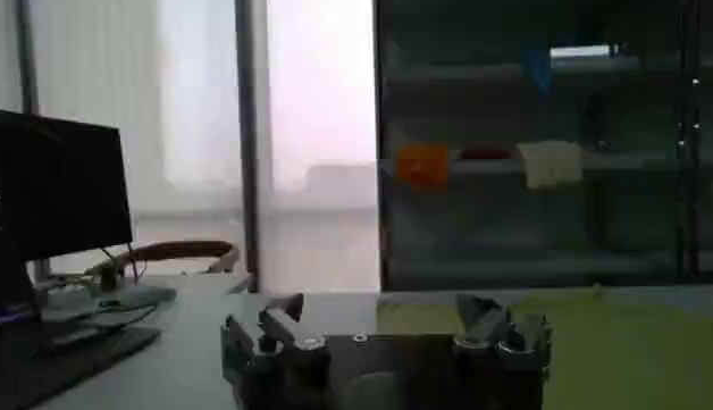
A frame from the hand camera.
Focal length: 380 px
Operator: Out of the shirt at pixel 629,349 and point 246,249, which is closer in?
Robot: The shirt at pixel 629,349.
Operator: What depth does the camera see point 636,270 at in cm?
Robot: 128 centimetres.
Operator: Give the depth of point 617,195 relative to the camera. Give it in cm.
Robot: 148 centimetres.
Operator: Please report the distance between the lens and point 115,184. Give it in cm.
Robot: 103 centimetres.
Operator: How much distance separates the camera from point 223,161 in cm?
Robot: 200 centimetres.
